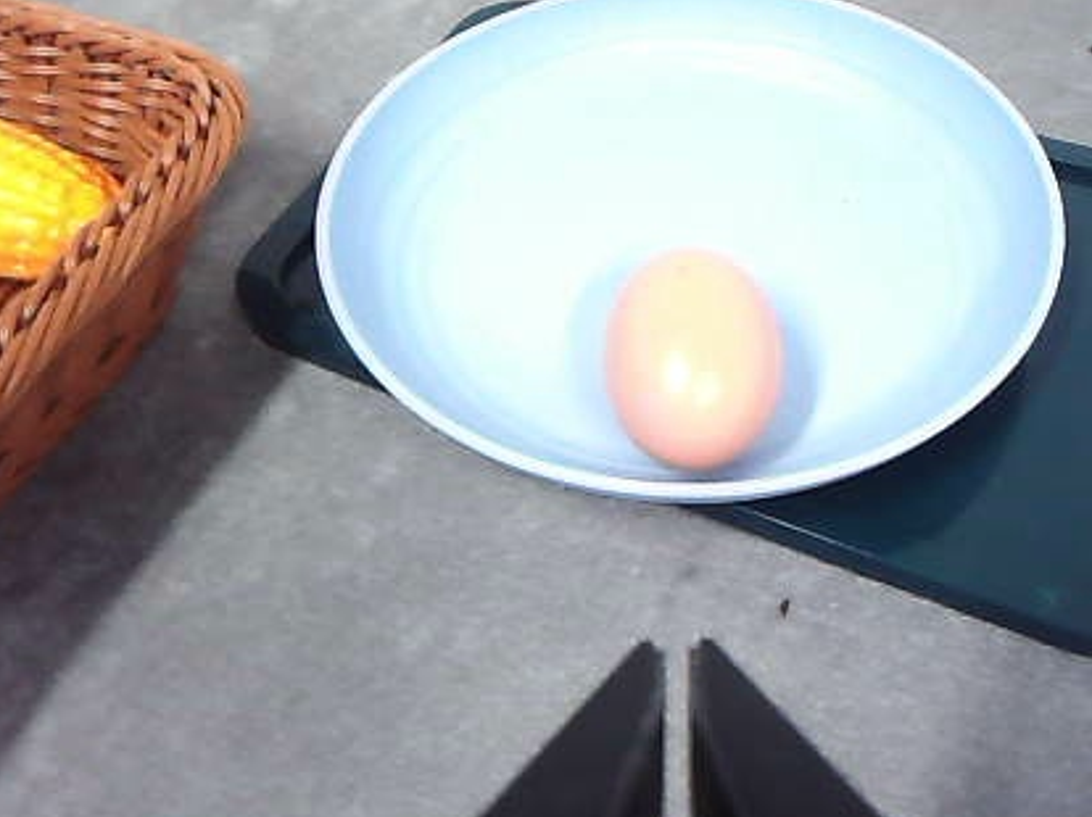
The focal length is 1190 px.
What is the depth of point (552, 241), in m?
0.346
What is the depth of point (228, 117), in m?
0.301
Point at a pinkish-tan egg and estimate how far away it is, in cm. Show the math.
Location: (692, 328)
Edges: (695, 251), (695, 470)
Size in the image = 470 - 251 = 219 px
Real size ≈ 5.3 cm
Distance = focal length * real size / size in the image = 1190 * 5.3 / 219 = 28.8 cm
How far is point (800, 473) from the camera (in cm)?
26.4
